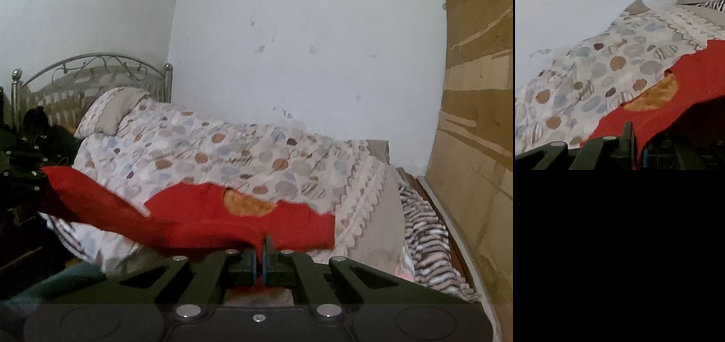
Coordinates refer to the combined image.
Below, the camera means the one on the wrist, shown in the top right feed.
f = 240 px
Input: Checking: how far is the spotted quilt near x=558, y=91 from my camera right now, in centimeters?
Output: 81.1
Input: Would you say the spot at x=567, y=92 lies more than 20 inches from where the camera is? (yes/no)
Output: Yes
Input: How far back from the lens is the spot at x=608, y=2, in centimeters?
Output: 166.4
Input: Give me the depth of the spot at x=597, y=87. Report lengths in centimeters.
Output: 78.8
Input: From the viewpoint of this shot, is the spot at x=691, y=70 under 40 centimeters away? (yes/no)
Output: No
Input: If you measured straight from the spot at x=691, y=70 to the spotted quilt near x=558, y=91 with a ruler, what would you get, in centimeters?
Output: 46.1
